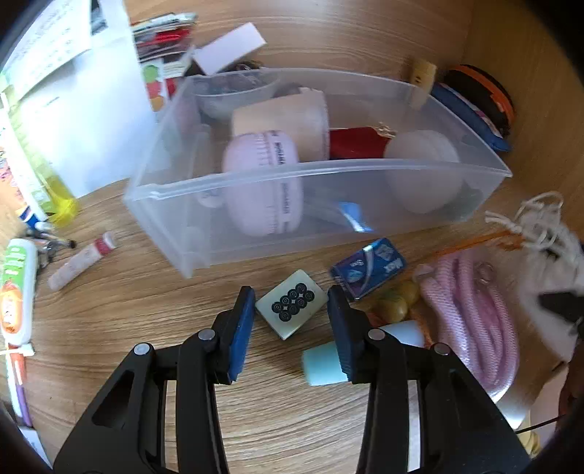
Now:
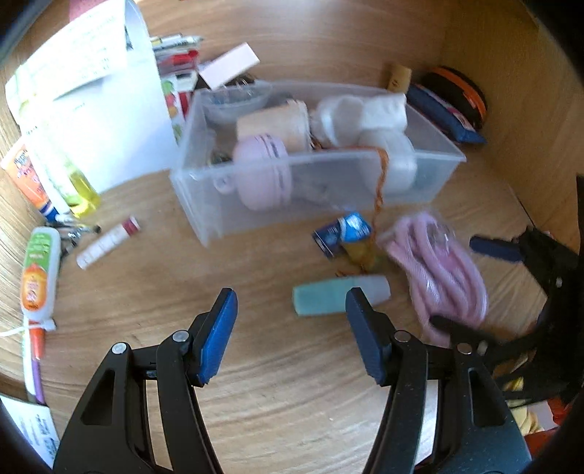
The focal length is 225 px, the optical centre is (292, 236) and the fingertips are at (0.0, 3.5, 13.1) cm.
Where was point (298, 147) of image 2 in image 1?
[313, 150]
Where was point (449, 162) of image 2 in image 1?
[493, 177]
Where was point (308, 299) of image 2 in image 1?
[321, 359]
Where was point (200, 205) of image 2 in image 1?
[178, 227]
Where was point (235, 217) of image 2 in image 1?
[227, 242]
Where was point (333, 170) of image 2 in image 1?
[357, 182]
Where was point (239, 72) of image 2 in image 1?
[242, 56]
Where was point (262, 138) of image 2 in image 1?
[265, 135]
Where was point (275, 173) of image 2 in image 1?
[278, 184]
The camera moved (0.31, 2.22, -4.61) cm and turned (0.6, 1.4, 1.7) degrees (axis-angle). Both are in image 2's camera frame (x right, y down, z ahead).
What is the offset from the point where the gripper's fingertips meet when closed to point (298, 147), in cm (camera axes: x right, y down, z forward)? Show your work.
Same point in image 1: (313, 150)
Lens distortion: small
With the camera's turn undone = (313, 150) rotated by (-0.6, -1.4, -1.7) degrees = (305, 152)
Shift in x = 305 − 298 = 7 px, too small to triangulate
Depth by eye ≈ 19.4 cm
Right of the camera ≈ 0.6 cm
Down from the camera ≈ -8.1 cm
Offset = (right, down, depth) − fingertips = (0.6, -8.1, 19.4) − (0.0, 3.5, 13.1) = (0.6, -11.6, 6.3) cm
Would the fingertips close on that exact spot? no
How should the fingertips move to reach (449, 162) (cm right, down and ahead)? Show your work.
Same point in image 1: (493, 177)
Lens distortion: too large to triangulate
Depth by eye ≈ 16.4 cm
Right of the camera ≈ 14.7 cm
Down from the camera ≈ -6.9 cm
Offset = (right, down, depth) − fingertips = (14.7, -6.9, 16.4) − (0.0, 3.5, 13.1) = (14.7, -10.4, 3.3) cm
Would the fingertips close on that exact spot? no
